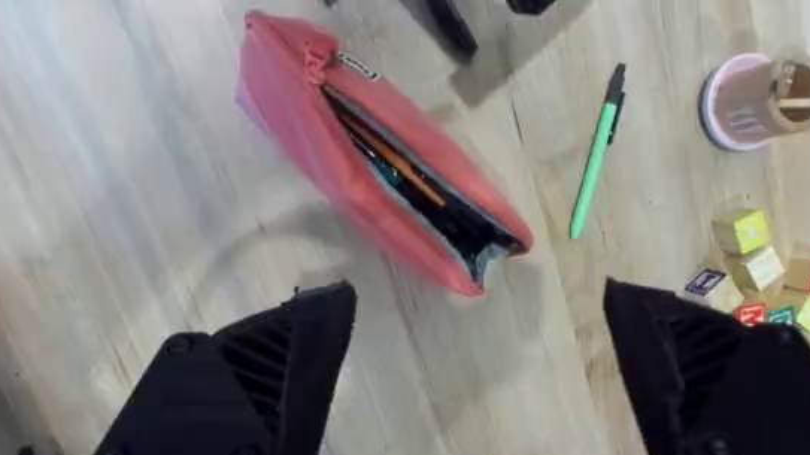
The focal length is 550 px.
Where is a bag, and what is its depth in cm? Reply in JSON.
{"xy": [388, 169], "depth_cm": 34.3}
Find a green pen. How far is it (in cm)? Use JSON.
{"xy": [604, 136], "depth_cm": 44.5}
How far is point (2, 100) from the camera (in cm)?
35.3
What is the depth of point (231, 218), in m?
0.396
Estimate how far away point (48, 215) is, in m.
0.369
